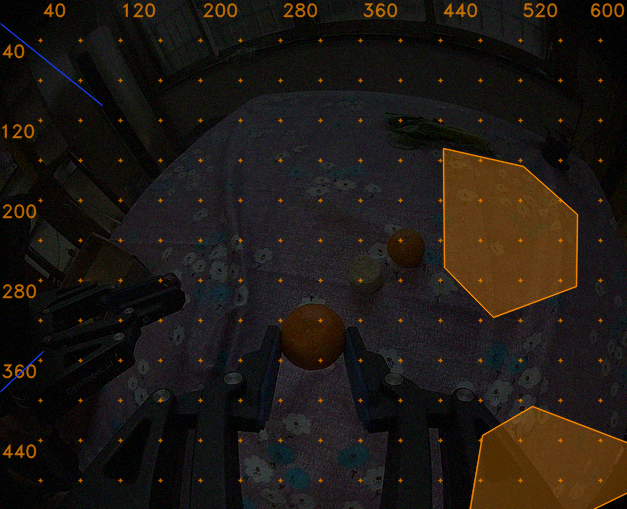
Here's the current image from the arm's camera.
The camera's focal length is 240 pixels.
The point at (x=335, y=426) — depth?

15.5cm

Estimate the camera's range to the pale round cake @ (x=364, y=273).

19.3cm

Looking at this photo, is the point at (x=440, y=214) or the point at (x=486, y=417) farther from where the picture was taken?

The point at (x=440, y=214)

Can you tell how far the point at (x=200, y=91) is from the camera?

117.3cm

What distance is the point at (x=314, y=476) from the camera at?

13.3cm

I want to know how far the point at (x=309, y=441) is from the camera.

15.2cm

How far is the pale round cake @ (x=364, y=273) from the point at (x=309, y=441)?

14.3cm

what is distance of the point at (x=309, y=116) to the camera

40.6cm

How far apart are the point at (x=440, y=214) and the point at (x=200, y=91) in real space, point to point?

173.3cm

